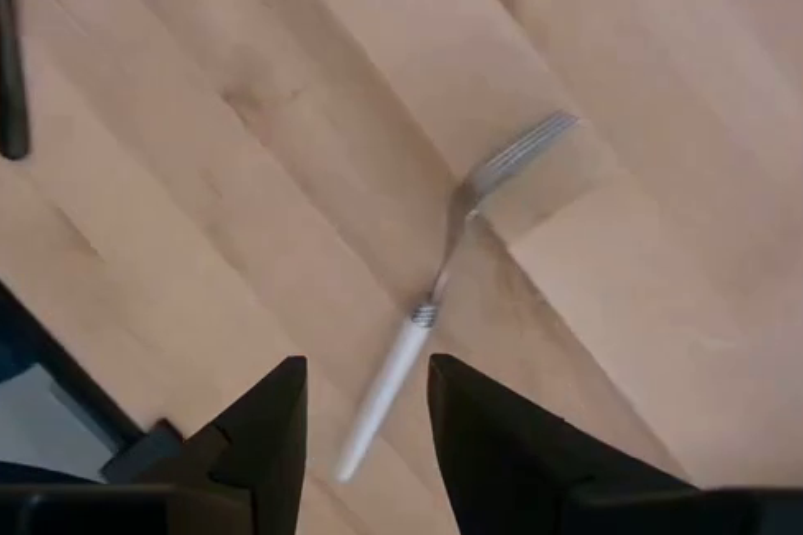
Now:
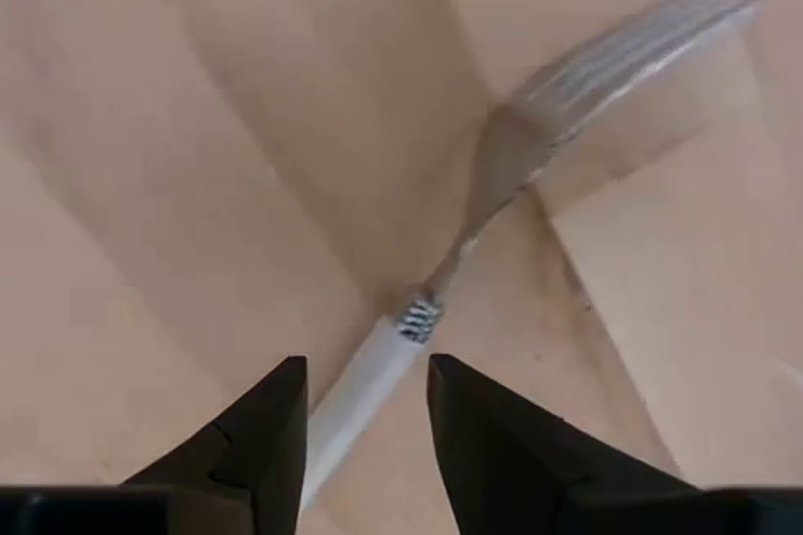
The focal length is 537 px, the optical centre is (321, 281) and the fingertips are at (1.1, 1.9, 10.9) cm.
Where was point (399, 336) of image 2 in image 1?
[413, 324]
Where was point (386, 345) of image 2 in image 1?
[407, 328]
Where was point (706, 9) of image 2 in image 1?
[569, 120]
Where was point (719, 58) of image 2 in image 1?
[586, 146]
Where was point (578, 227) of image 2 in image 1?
[525, 253]
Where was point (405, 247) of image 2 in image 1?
[413, 269]
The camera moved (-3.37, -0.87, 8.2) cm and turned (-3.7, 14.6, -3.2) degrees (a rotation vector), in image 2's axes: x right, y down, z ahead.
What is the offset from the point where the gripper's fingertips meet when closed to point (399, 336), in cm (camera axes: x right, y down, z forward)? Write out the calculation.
In image 1: (413, 324)
Lens distortion: small
Without the rotation = (413, 324) rotated by (3.7, -14.6, 3.2) degrees = (274, 290)
Disparity in x = 274 - 399 = -125 px
Pixels from centre = 274 - 321 = -47 px
Depth = (focal length × move right - pixels from centre × move ahead) / disparity = (537 × (-3.37) - (-47) × 8.2) / (-125) = (-1809.69 - (-385.4)) / (-125) = -1424.29 / (-125) = 11.4 cm
Right of the camera = (x - centre x) × depth / focal length = (399 - 321) × 11.4 / 537 = 1.7 cm
Down from the camera = (y - centre y) × depth / focal length = (336 - 281) × 11.4 / 537 = 1.2 cm
From the fingertips = (right, down, depth) - fingertips = (1.7, 1.2, 11.4) - (1.1, 1.9, 10.9) = (0.6, -0.7, 0.5) cm
Between the fingers? maybe
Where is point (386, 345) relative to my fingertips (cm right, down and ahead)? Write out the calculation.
In image 1: (407, 328)
Lens distortion: small
Without the rotation = (407, 328) rotated by (3.7, -14.6, 3.2) degrees = (267, 294)
Disparity in x = 267 - 386 = -119 px
Pixels from centre = 267 - 321 = -54 px
Depth = (focal length × move right - pixels from centre × move ahead) / disparity = (537 × (-3.37) - (-54) × 8.2) / (-119) = (-1809.69 - (-442.8)) / (-119) = -1366.89 / (-119) = 11.5 cm
Right of the camera = (x - centre x) × depth / focal length = (386 - 321) × 11.5 / 537 = 1.4 cm
Down from the camera = (y - centre y) × depth / focal length = (345 - 281) × 11.5 / 537 = 1.4 cm
From the fingertips = (right, down, depth) - fingertips = (1.4, 1.4, 11.5) - (1.1, 1.9, 10.9) = (0.3, -0.5, 0.6) cm
Between the fingers? maybe
